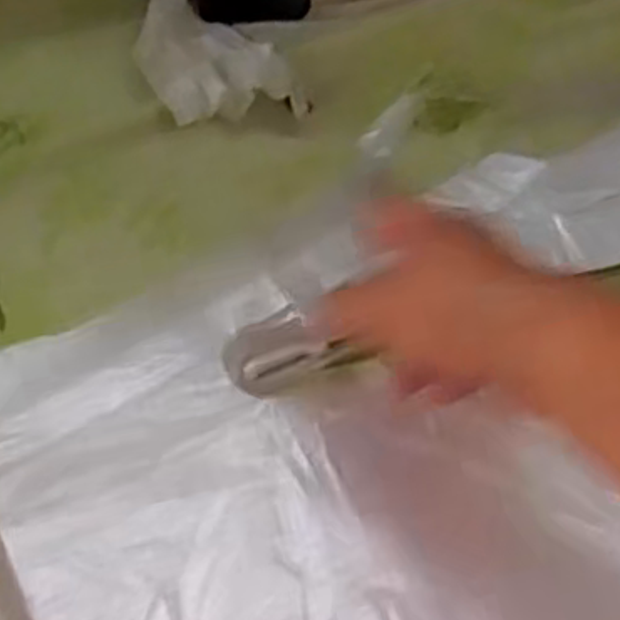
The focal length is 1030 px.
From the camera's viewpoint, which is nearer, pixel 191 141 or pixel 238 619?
pixel 238 619

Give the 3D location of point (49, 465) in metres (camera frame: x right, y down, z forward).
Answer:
(-0.113, 0.067, 0.449)

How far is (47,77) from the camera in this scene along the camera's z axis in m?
0.634

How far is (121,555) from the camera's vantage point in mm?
432

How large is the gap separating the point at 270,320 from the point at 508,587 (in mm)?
163

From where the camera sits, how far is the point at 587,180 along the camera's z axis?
2.019ft

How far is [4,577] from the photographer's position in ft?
1.286

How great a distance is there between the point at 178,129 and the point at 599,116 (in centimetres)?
26.8

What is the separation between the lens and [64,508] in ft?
1.442

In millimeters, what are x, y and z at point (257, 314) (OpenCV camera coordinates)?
(-26, 2, 510)

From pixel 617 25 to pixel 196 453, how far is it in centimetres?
45.8

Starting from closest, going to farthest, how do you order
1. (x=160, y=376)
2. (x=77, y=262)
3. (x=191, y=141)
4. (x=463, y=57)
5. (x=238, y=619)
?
1. (x=238, y=619)
2. (x=160, y=376)
3. (x=77, y=262)
4. (x=191, y=141)
5. (x=463, y=57)

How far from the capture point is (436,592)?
0.437 meters

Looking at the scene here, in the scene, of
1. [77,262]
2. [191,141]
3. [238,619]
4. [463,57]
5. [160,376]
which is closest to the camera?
[238,619]

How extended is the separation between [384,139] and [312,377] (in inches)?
7.73

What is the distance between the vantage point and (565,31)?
71.7cm

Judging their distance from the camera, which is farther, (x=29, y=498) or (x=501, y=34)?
(x=501, y=34)

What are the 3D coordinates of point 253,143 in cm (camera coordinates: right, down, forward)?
(-3.4, -10.0, 61.2)

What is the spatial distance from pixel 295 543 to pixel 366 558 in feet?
0.098

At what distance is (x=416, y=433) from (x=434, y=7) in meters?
0.367

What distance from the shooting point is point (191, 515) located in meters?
0.447

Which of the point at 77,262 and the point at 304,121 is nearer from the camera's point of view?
the point at 77,262

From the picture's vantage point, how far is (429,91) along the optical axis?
2.148 feet
